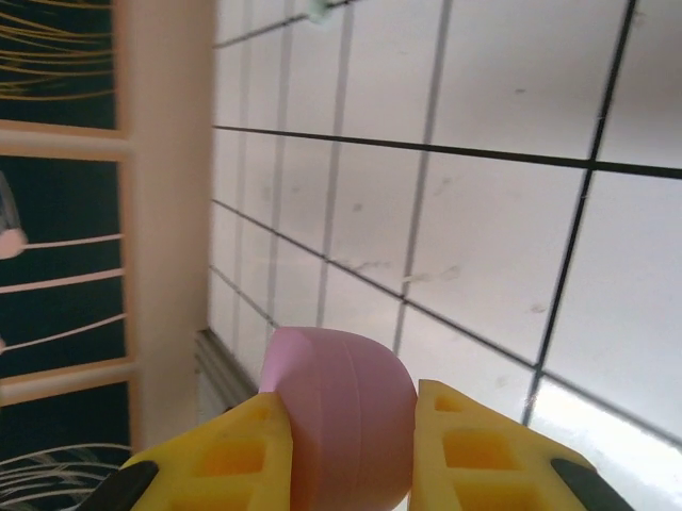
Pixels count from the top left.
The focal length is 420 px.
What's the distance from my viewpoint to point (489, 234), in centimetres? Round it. Estimated at 23 cm.
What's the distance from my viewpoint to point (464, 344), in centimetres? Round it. Estimated at 24 cm.
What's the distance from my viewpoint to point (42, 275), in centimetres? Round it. Estimated at 58 cm.
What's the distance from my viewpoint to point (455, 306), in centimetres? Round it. Estimated at 25 cm.
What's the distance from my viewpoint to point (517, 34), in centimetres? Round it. Estimated at 20 cm.
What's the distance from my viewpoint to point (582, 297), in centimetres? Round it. Estimated at 19 cm.
